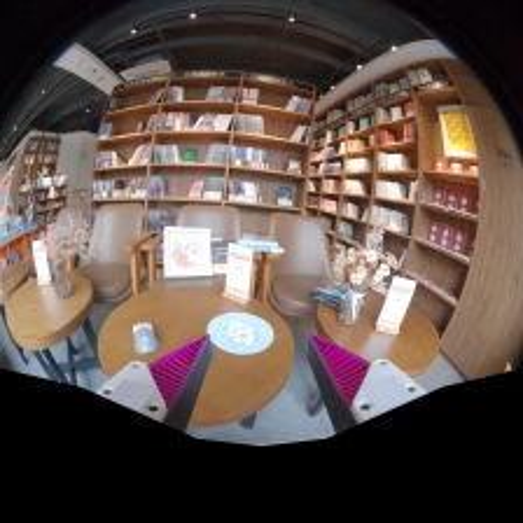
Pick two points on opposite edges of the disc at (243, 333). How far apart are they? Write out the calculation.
True size ≈ 19.9 cm
Endpoints: (208, 333), (274, 333)
Apparent size = 274 - 208 = 66 px
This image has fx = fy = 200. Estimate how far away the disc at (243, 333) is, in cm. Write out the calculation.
Distance from the camera = focal length * true size / apparent size = 200 * 19.9 / 66 = 60.3 cm
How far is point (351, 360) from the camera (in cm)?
10.6
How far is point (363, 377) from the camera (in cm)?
8.6
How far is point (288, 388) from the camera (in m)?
0.94
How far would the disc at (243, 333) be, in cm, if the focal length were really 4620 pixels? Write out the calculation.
Distance from the camera = focal length * true size / apparent size = 4620 * 19.9 / 66 = 1393.0 cm
